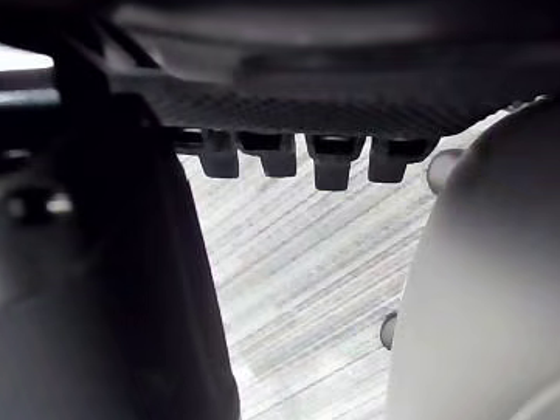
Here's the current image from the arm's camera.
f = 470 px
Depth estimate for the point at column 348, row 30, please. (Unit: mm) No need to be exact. 54 millimeters
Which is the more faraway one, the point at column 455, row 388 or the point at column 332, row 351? the point at column 332, row 351
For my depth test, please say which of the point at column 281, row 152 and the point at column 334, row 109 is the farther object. the point at column 281, row 152
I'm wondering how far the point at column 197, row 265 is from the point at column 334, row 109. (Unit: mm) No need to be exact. 34 millimeters
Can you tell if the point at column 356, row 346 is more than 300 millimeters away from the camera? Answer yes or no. yes
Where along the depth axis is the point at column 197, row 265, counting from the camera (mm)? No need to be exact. 79 millimeters
